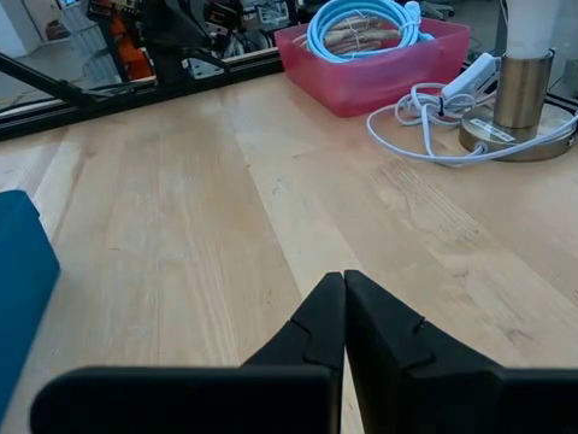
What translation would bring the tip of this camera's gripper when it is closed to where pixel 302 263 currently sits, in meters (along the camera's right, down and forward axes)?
(-0.004, 0.014, 0.171)

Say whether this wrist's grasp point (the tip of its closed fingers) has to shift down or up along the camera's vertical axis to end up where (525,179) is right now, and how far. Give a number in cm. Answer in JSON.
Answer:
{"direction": "up", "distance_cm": 5.1}

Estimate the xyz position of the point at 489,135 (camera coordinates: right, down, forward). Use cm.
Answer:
(18.4, -7.4, 35.0)

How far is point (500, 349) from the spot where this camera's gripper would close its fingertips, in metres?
0.142

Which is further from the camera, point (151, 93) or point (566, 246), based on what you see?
point (151, 93)

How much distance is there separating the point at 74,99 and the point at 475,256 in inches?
24.61

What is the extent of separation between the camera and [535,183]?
0.307 m

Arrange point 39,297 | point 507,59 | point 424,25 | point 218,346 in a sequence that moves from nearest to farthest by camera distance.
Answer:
point 218,346
point 39,297
point 507,59
point 424,25

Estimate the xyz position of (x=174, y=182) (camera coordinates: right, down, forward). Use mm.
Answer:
(-120, -36, 413)

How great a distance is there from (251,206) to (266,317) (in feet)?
0.422

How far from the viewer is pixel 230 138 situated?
0.484m

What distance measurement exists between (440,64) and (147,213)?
14.53 inches

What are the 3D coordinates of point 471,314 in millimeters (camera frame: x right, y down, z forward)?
(105, 56, 220)

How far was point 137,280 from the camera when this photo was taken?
29.5 cm

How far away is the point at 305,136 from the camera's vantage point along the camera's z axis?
0.451 m

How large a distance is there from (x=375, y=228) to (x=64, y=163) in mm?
418

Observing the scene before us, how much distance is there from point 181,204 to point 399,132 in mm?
238

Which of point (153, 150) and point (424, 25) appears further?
point (424, 25)

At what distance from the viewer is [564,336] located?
198mm

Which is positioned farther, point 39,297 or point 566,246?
point 39,297

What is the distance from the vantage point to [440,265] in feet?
0.834

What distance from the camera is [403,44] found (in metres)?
0.469

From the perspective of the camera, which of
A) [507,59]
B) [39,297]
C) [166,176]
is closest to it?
[39,297]

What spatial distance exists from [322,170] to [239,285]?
0.515ft

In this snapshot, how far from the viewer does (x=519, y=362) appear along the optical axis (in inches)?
7.56

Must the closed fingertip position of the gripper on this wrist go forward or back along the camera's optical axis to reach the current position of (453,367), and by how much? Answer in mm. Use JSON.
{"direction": "back", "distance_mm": 52}

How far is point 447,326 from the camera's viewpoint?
0.709ft
